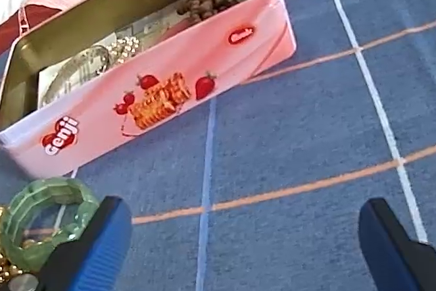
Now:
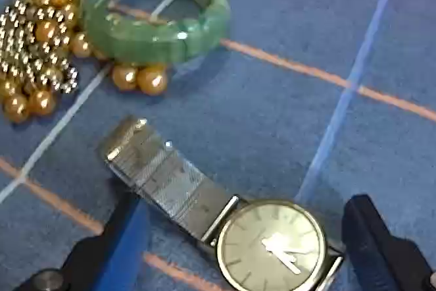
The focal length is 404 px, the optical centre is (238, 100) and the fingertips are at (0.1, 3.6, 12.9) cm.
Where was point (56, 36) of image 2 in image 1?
out of view
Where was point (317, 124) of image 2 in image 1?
[190, 250]
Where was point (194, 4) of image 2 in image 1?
[80, 205]
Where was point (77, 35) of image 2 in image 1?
[11, 267]
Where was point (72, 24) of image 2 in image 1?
[4, 261]
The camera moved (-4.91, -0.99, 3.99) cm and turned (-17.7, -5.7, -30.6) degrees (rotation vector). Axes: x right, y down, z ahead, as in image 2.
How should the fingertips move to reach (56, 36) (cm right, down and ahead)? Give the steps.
In image 1: out of view, so can't triangulate
Depth by eye ≈ 14.9 cm
Right of the camera ≈ -7.3 cm
Down from the camera ≈ -2.6 cm
Offset = (right, down, depth) - fingertips = (-7.3, -2.6, 14.9) - (0.1, 3.6, 12.9) = (-7.4, -6.2, 2.0) cm
Would closing now pinch that exact spot? no
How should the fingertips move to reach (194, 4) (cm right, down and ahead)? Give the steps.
In image 1: (80, 205)
Lens distortion: too large to triangulate
Depth by eye ≈ 18.0 cm
Right of the camera = (x - centre x) · depth / focal length = (194 - 238) · 18.0 / 404 = -2.0 cm
Down from the camera = (y - centre y) · depth / focal length = (4 - 100) · 18.0 / 404 = -4.3 cm
Offset = (right, down, depth) - fingertips = (-2.0, -4.3, 18.0) - (0.1, 3.6, 12.9) = (-2.1, -7.9, 5.1) cm
Would closing now pinch that exact spot? no
